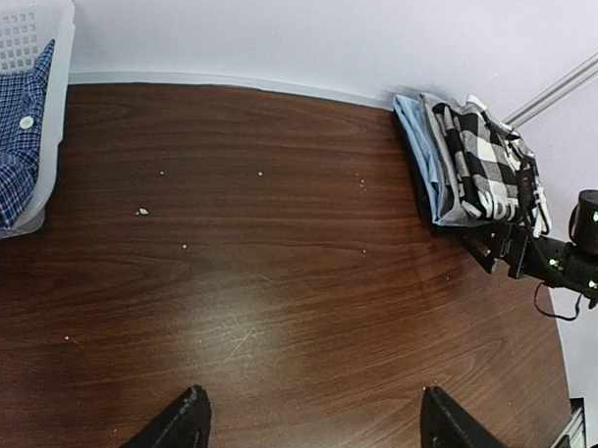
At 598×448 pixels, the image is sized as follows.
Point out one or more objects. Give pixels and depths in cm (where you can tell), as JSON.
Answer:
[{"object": "black-and-white checked shirt", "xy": [485, 157], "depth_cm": 42.4}, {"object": "blue checked shirt", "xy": [14, 136]}, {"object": "light blue shirt", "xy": [416, 136], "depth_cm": 47.3}, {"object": "white basket", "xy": [58, 109], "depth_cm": 19.8}, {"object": "grey shirt", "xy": [448, 178], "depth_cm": 42.4}]

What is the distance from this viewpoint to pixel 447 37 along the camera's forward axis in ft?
1.378

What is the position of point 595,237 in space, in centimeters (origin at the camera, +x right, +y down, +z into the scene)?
(31.8, 1.2, 25.6)

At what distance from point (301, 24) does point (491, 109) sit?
50.6 centimetres

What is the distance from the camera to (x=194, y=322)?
286 mm

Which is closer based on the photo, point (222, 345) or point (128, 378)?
point (128, 378)

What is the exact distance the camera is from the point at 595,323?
0.490 meters

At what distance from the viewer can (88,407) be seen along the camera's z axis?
216 mm

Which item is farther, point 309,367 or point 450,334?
point 450,334

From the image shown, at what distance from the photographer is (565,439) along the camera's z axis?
1.409 ft

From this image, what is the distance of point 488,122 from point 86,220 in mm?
551

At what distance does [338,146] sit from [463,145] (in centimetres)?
17.8

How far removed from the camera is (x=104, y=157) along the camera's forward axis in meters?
0.304

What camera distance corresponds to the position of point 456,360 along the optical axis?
39.3 centimetres

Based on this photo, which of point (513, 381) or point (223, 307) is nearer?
point (223, 307)

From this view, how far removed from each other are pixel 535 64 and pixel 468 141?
317 millimetres

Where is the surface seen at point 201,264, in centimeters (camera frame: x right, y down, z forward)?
(-9.4, 3.8, 30.9)

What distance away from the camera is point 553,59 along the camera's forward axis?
0.473 meters
